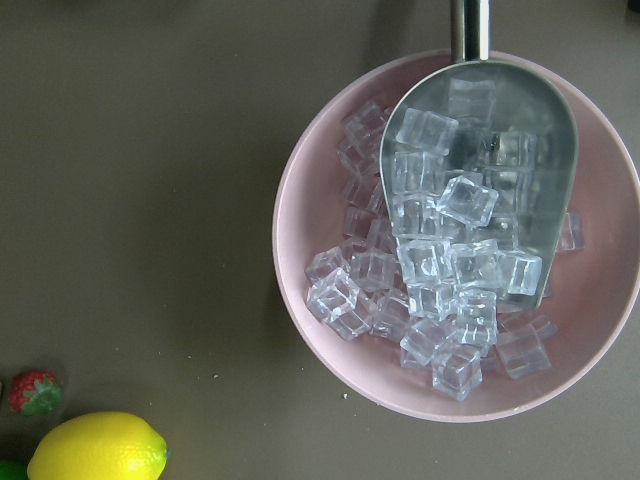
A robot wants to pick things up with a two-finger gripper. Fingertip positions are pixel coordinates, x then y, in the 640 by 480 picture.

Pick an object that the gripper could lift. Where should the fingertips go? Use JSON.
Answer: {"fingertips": [[26, 354], [63, 418]]}

